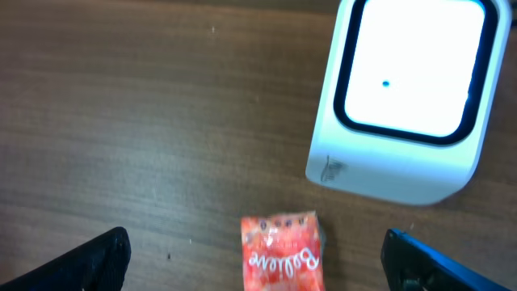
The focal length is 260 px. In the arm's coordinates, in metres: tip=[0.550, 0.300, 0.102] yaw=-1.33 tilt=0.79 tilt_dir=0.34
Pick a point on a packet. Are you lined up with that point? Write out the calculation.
Packet: at (283, 238)
Where the gripper would land if lowered straight down: (268, 241)
Error right in the picture ~ 0.010 m
Error up in the picture ~ 0.002 m
Picture right, in the arm's axes = (cos(yaw), sin(yaw)) = (cos(-1.33), sin(-1.33)) = (0.238, -0.971)
Picture up, in the arm's axes = (-sin(yaw), cos(yaw)) = (0.971, 0.238)
Move = error right * picture right + error up * picture up = 0.010 * (0.238, -0.971) + 0.002 * (0.971, 0.238) = (0.004, -0.009) m
New position = tip + move = (0.550, 0.300) + (0.004, -0.009) = (0.554, 0.291) m
Length of the move = sqrt(0.004**2 + (-0.009)**2) = 0.010 m
Lined up (within 0.02 m)? 0.010 < 0.02, so yes
